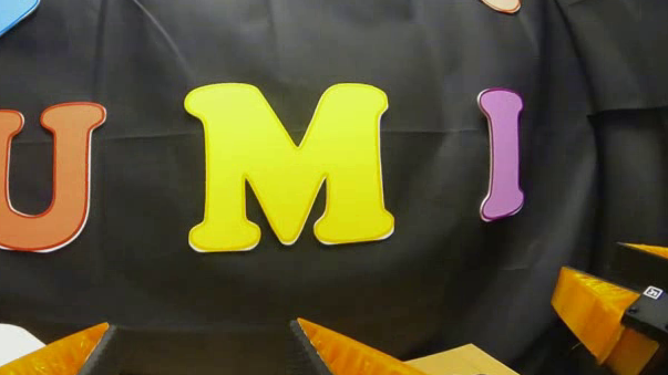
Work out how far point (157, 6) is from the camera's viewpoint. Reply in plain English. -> Along the camera's viewing axis, point (157, 6) is 50.1 cm out.
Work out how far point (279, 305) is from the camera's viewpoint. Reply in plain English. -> Along the camera's viewing axis, point (279, 305) is 53.9 cm out.
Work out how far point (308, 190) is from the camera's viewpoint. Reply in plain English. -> Along the camera's viewing axis, point (308, 190) is 54.8 cm out.
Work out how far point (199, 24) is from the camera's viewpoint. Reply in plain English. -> Along the camera's viewing axis, point (199, 24) is 52.1 cm out.
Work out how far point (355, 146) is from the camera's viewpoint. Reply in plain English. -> Along the camera's viewing axis, point (355, 146) is 57.8 cm out.
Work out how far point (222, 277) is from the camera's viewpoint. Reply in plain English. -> Along the camera's viewing axis, point (222, 277) is 50.9 cm out.
